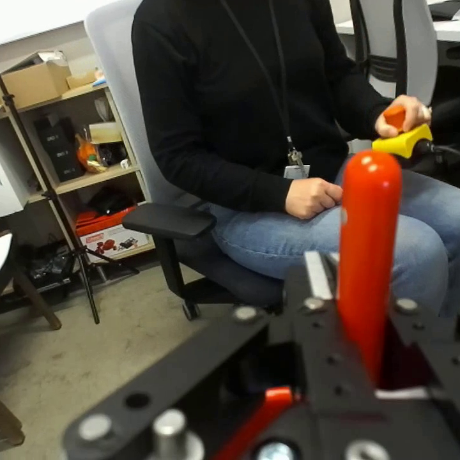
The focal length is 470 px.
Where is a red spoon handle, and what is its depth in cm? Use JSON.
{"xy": [369, 242], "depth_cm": 10.9}
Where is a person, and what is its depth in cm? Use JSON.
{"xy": [239, 96], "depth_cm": 90.0}
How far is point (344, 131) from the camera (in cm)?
103.1
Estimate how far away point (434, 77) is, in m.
1.413
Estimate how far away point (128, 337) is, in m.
1.789
